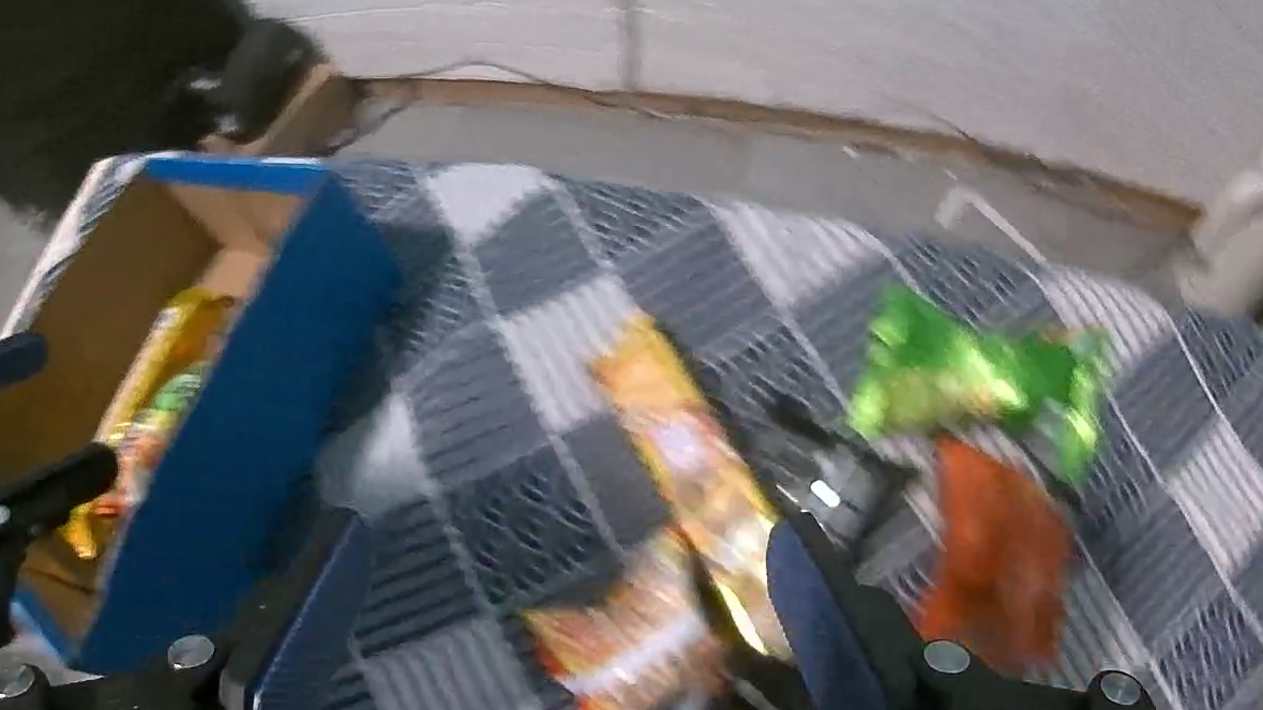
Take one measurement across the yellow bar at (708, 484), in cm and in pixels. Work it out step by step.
Actual span ~ 4.1 cm
Edge pixels: (668, 506), (747, 464)
Span in pixels = sqrt((747 - 668)**2 + (506 - 464)**2) = 89 px
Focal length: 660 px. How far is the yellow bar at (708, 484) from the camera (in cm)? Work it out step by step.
Depth = focal length * actual span / span in pixels = 660 * 4.1 / 89 = 30.4 cm
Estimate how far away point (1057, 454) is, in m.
0.261
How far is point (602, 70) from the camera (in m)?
0.935
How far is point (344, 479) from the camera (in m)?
0.375
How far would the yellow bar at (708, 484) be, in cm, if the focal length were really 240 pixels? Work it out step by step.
Depth = focal length * actual span / span in pixels = 240 * 4.1 / 89 = 11.1 cm
